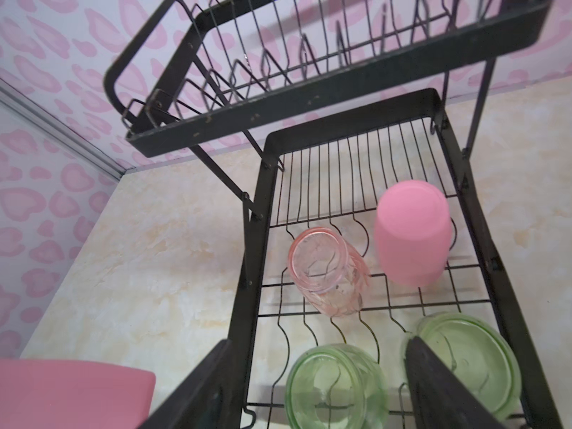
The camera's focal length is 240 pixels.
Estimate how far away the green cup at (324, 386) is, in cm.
18.9
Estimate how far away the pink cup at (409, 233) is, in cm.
20.3
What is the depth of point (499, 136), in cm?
35.9
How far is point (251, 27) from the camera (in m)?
0.39
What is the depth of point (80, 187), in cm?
64.6
